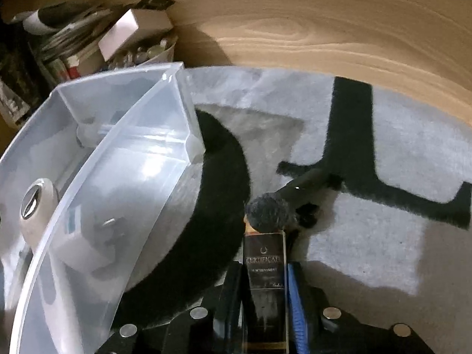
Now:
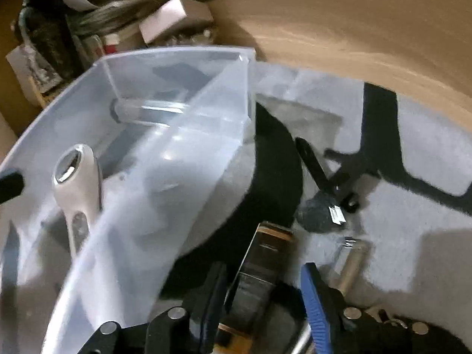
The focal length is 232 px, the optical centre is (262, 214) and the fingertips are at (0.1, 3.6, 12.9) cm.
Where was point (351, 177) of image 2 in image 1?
[310, 192]
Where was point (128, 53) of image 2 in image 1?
[78, 80]
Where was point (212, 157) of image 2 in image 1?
[158, 182]
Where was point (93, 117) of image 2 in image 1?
[59, 143]
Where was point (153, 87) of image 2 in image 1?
[112, 107]
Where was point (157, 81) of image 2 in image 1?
[115, 102]
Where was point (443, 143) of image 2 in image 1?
[427, 139]
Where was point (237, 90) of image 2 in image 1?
[171, 108]
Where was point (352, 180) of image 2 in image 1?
[311, 195]
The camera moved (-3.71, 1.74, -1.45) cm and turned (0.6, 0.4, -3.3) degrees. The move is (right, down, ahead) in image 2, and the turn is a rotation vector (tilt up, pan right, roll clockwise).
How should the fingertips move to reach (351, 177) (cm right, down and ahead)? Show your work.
Match in image 1: (310, 192)
Lens distortion: too large to triangulate
Depth by eye ≈ 14.8 cm
Right of the camera ≈ 6.1 cm
Down from the camera ≈ -2.5 cm
From the fingertips = (right, down, depth) - fingertips = (6.1, -2.5, 14.8) - (0.1, 3.6, 12.9) = (6.0, -6.1, 1.9) cm
Between the fingers? no
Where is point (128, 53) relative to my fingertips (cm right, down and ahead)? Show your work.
Match in image 1: (78, 80)
Lens distortion: too large to triangulate
Depth by eye ≈ 14.0 cm
Right of the camera ≈ -11.8 cm
Down from the camera ≈ -14.1 cm
From the fingertips = (right, down, depth) - fingertips = (-11.8, -14.1, 14.0) - (0.1, 3.6, 12.9) = (-11.9, -17.7, 1.1) cm
Between the fingers? no
